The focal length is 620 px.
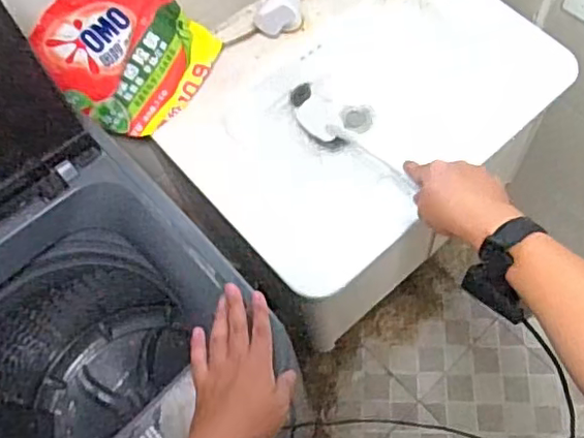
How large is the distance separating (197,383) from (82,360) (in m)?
0.65

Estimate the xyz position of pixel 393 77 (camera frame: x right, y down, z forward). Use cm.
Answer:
(18.1, -25.1, 107.4)

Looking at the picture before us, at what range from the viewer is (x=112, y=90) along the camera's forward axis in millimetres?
922

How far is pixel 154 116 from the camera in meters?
0.96

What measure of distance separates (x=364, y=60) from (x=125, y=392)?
78.9 cm

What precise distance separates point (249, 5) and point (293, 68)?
0.13 meters

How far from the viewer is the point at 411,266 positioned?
3.883ft

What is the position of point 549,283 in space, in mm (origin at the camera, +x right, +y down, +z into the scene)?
(213, 54, 493)

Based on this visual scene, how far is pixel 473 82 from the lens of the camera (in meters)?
1.05

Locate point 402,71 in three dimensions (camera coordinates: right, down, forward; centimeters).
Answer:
(19.7, -26.1, 107.0)

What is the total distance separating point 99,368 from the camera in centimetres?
128.0

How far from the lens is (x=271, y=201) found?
3.459ft

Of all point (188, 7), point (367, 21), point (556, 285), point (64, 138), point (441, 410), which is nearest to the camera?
point (556, 285)

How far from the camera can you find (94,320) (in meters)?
1.28

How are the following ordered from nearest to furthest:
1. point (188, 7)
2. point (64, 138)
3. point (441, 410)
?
point (64, 138), point (188, 7), point (441, 410)

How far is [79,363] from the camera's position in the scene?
1.26 metres

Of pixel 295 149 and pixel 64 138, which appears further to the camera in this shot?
pixel 295 149

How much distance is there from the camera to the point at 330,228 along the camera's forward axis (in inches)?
42.25

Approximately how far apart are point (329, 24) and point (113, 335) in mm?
749

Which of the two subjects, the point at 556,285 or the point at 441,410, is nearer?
the point at 556,285

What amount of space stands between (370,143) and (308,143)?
0.11m

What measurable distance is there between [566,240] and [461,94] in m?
0.58

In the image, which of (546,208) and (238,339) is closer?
(238,339)
